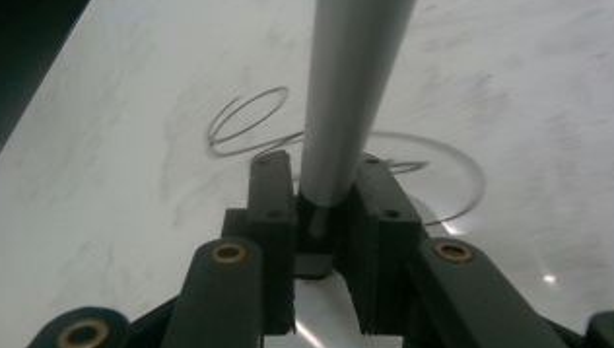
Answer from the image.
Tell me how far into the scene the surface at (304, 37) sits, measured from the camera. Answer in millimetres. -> 150 mm or so.
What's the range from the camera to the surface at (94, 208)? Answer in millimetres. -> Looks like 176 mm.
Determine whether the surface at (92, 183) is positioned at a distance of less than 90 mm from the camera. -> no
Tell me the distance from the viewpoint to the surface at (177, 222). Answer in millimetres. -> The surface at (177, 222) sits about 150 mm away.
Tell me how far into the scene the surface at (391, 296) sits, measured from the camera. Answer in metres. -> 0.076 m or so.
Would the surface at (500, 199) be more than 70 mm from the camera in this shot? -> yes
